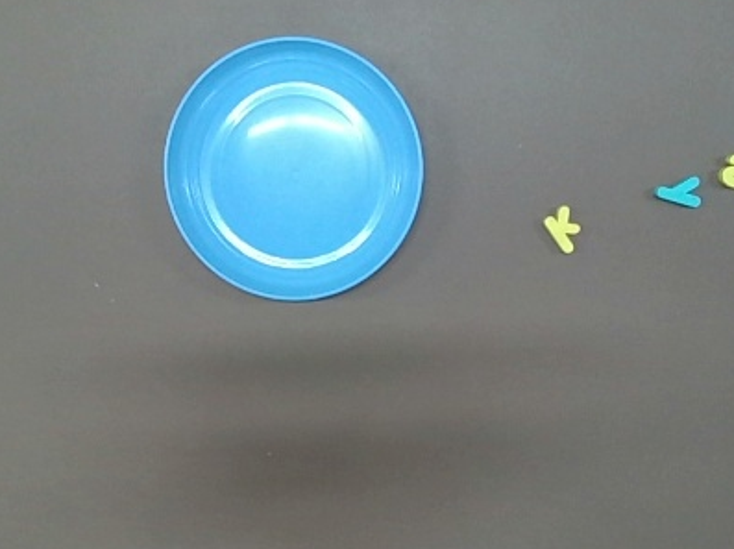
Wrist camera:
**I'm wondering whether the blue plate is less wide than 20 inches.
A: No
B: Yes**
B

